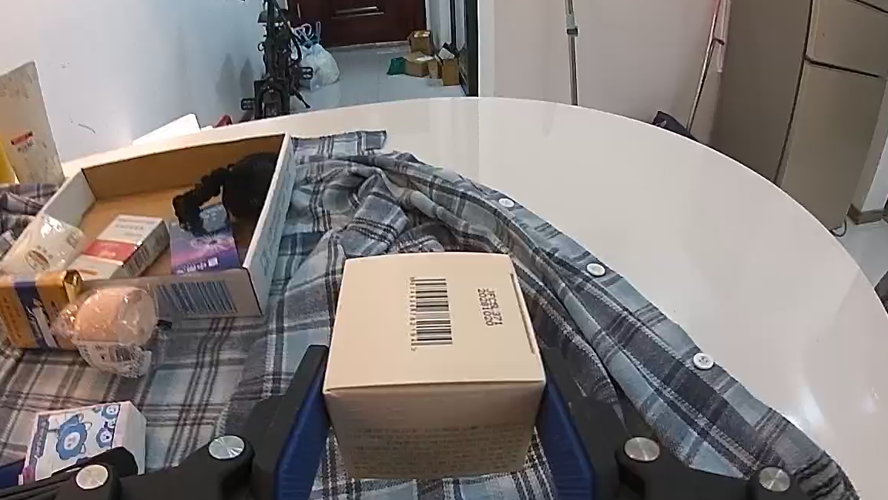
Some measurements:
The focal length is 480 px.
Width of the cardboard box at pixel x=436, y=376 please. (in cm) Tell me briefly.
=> Roughly 4.9 cm.
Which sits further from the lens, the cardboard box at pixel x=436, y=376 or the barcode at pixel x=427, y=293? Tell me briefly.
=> The farther one is the barcode.
